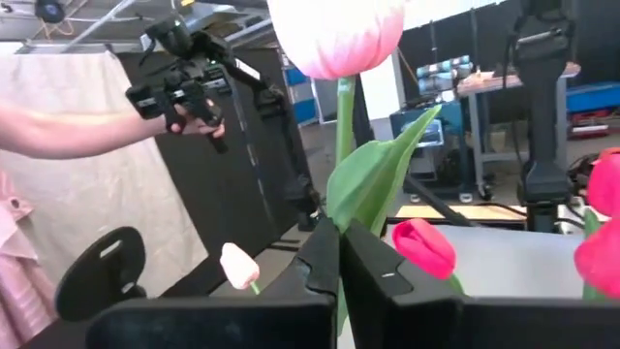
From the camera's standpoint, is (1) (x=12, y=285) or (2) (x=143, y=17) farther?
(2) (x=143, y=17)

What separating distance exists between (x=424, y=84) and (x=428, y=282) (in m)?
2.859

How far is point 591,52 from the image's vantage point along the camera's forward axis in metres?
3.233

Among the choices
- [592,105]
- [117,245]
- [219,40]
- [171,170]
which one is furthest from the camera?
[592,105]

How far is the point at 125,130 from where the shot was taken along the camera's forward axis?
1.919 feet

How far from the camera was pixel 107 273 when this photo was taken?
1.126m

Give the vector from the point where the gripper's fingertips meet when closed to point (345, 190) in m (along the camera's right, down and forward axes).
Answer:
(0.001, -0.014, 0.001)

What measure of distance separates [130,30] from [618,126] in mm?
6325

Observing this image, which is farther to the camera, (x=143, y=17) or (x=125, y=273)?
(x=143, y=17)

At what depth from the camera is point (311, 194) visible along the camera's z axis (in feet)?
3.058

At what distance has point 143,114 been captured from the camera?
54.3 cm

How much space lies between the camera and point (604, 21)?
311.1cm

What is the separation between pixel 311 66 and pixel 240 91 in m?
2.779

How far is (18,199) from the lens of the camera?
4.571 feet

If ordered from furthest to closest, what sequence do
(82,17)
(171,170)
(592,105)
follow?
(82,17) > (592,105) > (171,170)

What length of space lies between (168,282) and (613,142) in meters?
4.080

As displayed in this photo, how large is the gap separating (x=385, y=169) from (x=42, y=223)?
1.931 meters

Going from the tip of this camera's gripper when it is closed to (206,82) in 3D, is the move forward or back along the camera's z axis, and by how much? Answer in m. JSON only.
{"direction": "forward", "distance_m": 0.451}

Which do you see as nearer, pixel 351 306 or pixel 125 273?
pixel 351 306

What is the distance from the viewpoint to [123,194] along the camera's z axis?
5.974 feet

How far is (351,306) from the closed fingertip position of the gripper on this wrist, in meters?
0.029

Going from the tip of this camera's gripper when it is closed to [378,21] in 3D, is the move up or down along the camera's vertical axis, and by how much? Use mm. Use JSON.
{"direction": "up", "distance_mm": 62}

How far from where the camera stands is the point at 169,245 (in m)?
2.033

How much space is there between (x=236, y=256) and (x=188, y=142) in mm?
2104

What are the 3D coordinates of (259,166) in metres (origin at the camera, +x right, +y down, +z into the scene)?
(-0.473, -0.095, 2.846)

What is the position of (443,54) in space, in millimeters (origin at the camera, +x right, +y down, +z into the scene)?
(1778, -1641, 4185)

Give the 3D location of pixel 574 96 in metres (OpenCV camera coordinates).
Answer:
(2.852, -0.867, 3.344)
